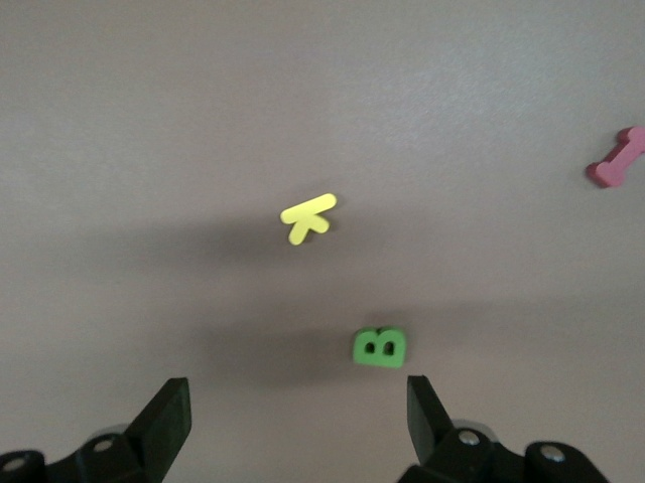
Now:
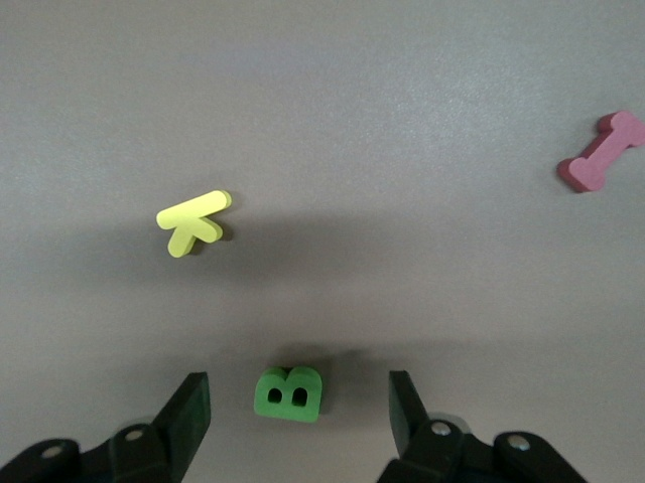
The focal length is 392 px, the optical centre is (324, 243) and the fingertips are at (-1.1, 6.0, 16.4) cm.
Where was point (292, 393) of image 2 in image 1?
[383, 346]
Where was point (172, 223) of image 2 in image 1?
[293, 219]
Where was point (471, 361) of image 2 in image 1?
[519, 318]
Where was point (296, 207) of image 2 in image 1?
[386, 205]
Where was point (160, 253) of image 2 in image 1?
[281, 242]
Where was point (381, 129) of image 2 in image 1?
[450, 144]
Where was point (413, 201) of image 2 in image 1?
[475, 198]
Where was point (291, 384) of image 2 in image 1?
[383, 339]
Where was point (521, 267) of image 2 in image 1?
[559, 245]
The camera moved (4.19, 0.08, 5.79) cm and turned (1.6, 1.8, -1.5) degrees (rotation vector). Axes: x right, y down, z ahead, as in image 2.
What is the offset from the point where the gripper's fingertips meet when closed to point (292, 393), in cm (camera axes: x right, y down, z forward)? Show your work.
Match in image 1: (383, 346)
Lens distortion: small
Corrected for the turn = (383, 346) rotated by (-1.6, -1.8, 1.5) degrees = (368, 359)
Parallax in x = 368 - 292 = 76 px
Pixels from centre = 368 - 324 = 44 px
Depth = (focal length × move right - pixels from centre × move ahead) / parallax = (392 × 4.19 - 44 × 5.79) / 76 = (1642.48 - 254.76) / 76 = 1387.72 / 76 = 18.3 cm
Right of the camera = (x - centre x) × depth / focal length = (292 - 324) × 18.3 / 392 = -1.5 cm
Down from the camera = (y - centre y) × depth / focal length = (393 - 243) × 18.3 / 392 = 7.0 cm
Offset = (right, down, depth) - fingertips = (-1.5, 7.0, 18.3) - (-1.1, 6.0, 16.4) = (-0.4, 1.0, 1.9) cm
Between the fingers? no
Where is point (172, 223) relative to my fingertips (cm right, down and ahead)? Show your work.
Match in image 1: (293, 219)
Lens distortion: small
Corrected for the turn = (293, 219) rotated by (-1.6, -1.8, 1.5) degrees = (281, 229)
Parallax in x = 281 - 172 = 109 px
Pixels from centre = 281 - 324 = -43 px
Depth = (focal length × move right - pixels from centre × move ahead) / parallax = (392 × 4.19 - (-43) × 5.79) / 109 = (1642.48 - (-248.97)) / 109 = 1891.45 / 109 = 17.4 cm
Right of the camera = (x - centre x) × depth / focal length = (172 - 324) × 17.4 / 392 = -6.7 cm
Down from the camera = (y - centre y) × depth / focal length = (223 - 243) × 17.4 / 392 = -0.9 cm
Offset = (right, down, depth) - fingertips = (-6.7, -0.9, 17.4) - (-1.1, 6.0, 16.4) = (-5.6, -6.9, 1.0) cm
Between the fingers? no
